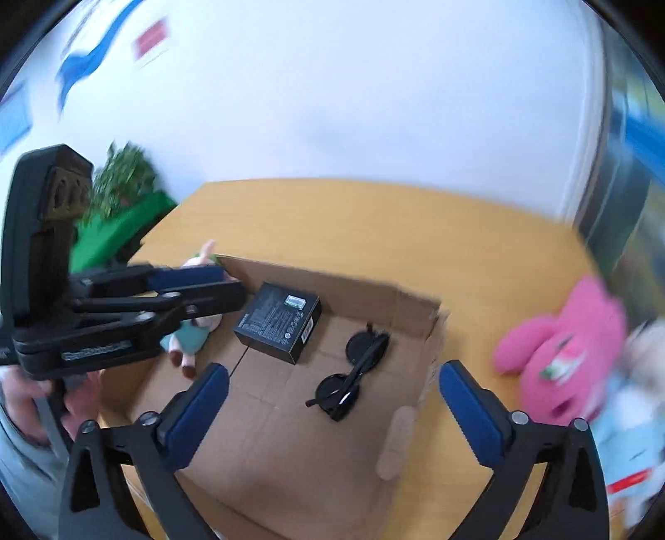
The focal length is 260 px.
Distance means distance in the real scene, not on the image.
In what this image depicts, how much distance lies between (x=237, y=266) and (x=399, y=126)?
527 mm

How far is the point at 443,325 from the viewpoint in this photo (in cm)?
28.6

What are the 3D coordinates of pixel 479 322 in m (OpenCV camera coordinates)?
(0.239, 0.054, 0.367)

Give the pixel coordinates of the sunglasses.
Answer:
[353, 376]

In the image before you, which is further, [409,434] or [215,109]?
[215,109]

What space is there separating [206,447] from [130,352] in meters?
0.294

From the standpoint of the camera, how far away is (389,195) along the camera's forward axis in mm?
646

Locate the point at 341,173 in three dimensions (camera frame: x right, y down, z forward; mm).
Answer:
(24, -351, 720)

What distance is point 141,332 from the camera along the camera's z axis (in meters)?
0.080

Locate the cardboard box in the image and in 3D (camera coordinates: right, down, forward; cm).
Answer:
(398, 310), at (8.9, 2.9, 34.0)

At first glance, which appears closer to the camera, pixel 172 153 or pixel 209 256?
pixel 209 256

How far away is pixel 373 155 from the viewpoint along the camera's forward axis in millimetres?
643

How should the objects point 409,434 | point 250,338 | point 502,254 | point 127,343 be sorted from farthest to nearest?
point 502,254 → point 250,338 → point 409,434 → point 127,343

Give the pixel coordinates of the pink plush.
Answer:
[557, 357]

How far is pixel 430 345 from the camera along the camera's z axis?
0.295 metres

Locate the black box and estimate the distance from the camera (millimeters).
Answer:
[277,321], 356 millimeters

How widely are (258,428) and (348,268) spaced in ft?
1.036

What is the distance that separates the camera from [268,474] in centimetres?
25.1

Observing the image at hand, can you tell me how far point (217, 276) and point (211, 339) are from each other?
263 mm

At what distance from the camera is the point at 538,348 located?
25.3 centimetres

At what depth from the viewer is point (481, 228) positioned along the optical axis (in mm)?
524

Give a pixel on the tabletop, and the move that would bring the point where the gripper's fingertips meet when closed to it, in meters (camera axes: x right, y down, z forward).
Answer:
(374,219), offset (0.095, -0.197, 0.447)
